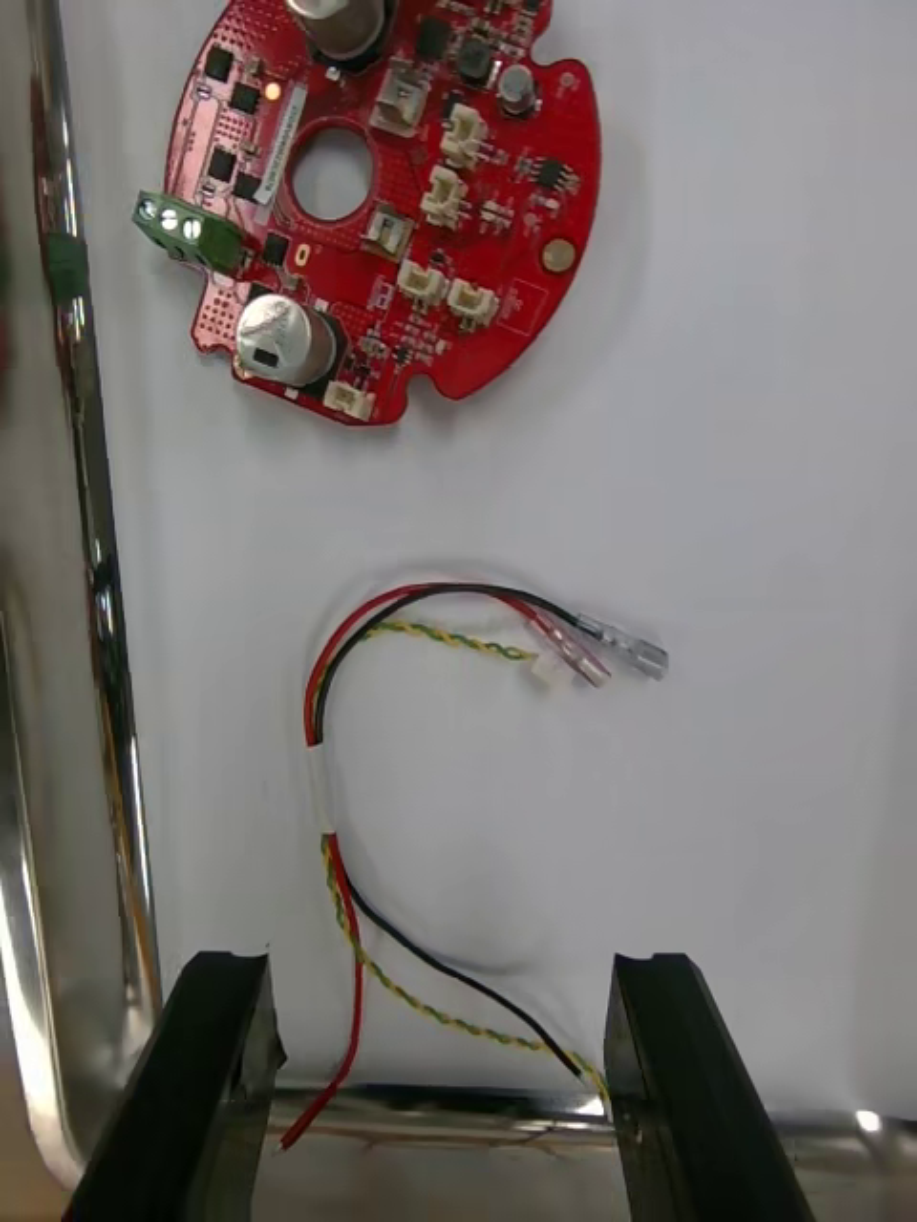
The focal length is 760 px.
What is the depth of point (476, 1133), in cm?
20.6
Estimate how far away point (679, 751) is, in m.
0.18
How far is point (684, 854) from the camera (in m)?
0.19
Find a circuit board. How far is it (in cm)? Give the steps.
Location: (478, 205)
Edges: (142, 212), (593, 212)
Span in pixels = 593 − 142 = 451 px
Actual span ≈ 8.8 cm
Distance from the camera = focal length × actual span ÷ span in pixels = 760 × 8.8 ÷ 451 = 14.8 cm
